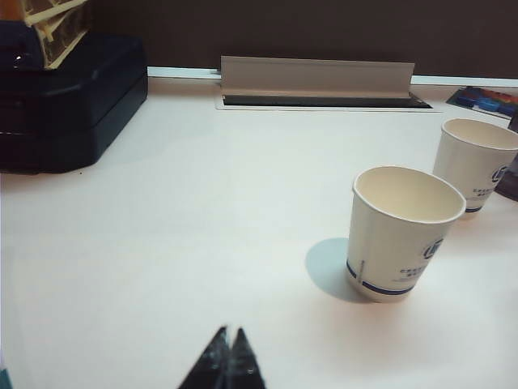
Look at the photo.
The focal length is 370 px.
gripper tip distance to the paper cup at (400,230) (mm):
168
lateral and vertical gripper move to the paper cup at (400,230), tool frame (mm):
93 to the right; 53 down
